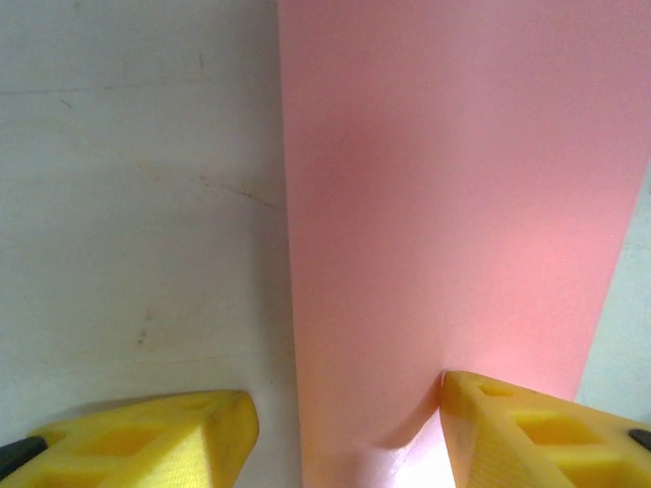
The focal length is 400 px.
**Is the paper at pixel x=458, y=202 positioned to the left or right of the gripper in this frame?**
right

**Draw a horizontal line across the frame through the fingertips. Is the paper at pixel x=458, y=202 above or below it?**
above

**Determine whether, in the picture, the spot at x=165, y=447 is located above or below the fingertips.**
below

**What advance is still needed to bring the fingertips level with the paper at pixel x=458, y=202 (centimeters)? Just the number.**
1.2

